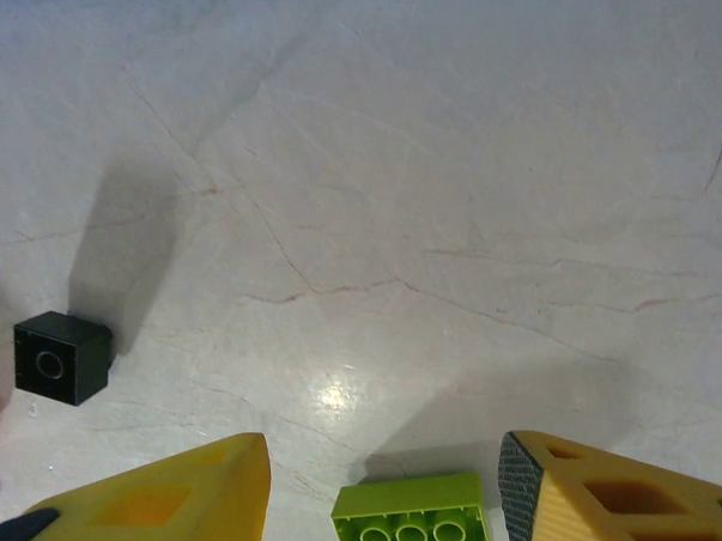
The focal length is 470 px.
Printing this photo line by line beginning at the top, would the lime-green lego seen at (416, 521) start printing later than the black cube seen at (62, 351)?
yes
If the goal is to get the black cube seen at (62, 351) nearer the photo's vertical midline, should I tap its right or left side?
left
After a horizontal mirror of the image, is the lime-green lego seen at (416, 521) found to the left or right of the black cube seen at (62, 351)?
left
